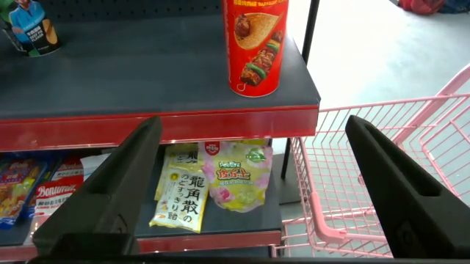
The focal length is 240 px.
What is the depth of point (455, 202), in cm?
7.5
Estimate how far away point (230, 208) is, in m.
0.66
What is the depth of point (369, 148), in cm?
10.4
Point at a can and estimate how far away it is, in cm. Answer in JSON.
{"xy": [255, 17], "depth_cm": 22.5}
